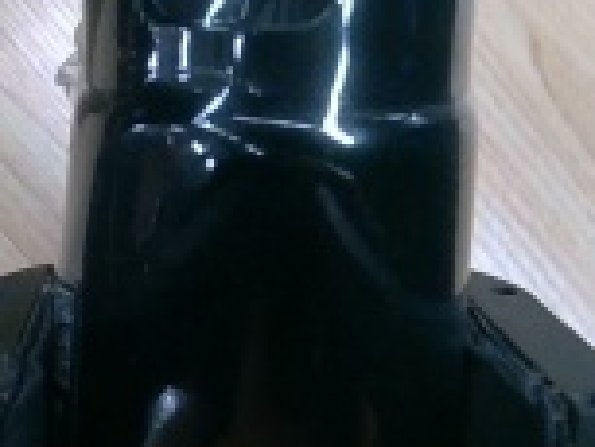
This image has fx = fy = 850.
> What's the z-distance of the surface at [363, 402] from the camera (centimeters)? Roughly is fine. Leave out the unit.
8
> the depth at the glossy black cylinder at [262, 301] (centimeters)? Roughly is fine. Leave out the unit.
7
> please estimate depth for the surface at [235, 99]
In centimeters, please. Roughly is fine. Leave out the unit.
7
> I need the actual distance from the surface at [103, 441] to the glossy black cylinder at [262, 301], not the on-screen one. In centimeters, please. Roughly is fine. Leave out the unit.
2
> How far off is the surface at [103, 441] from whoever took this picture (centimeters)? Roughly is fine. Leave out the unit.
8
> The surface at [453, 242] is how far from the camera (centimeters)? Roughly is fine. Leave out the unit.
8
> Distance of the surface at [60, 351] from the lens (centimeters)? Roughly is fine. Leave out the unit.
8
